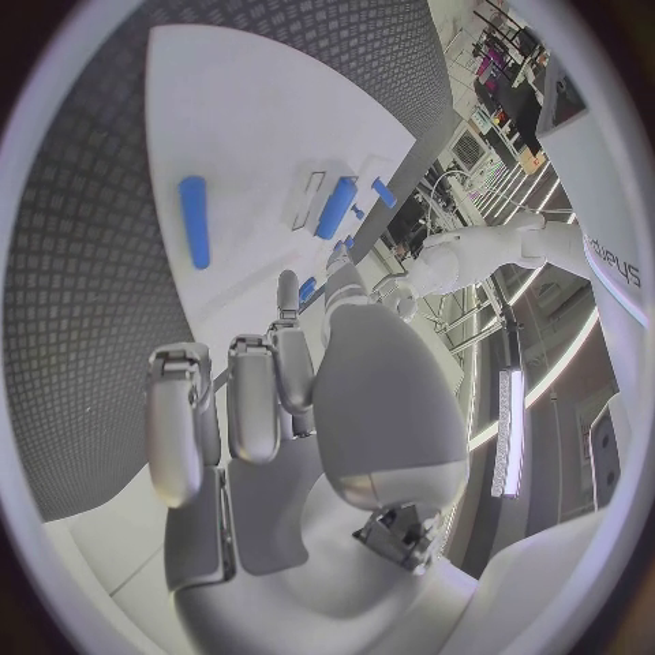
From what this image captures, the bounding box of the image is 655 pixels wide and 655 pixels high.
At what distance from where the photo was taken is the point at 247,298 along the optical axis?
0.742 feet

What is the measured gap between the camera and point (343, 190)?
0.524ft

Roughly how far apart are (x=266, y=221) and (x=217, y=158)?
0.075 metres

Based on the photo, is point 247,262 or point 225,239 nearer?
point 225,239

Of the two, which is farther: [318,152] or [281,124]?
[318,152]

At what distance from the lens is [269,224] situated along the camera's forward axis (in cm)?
15.8

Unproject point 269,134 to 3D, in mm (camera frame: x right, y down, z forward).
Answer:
(-32, -98, 89)

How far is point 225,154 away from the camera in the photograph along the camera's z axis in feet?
0.259

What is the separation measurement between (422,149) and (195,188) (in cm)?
47.7

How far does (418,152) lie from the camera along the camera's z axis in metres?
0.307

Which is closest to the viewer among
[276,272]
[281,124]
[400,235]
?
[281,124]

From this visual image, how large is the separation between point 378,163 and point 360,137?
85 millimetres

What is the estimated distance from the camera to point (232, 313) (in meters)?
0.220

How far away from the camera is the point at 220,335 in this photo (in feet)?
0.760

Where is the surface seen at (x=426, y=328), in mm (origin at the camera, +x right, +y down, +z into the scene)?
(708, 6, 1110)

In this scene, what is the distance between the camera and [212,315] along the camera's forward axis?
7.33 inches

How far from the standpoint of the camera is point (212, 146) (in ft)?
0.227

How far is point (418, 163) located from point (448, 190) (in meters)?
0.381

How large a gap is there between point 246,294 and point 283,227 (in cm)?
8.3

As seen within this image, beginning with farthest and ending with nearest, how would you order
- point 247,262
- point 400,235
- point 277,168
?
1. point 400,235
2. point 247,262
3. point 277,168

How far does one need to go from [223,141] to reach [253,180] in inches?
1.46

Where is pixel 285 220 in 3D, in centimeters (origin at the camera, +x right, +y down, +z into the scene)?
(-3.5, -8.6, 17.2)

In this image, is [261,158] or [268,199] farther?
[268,199]
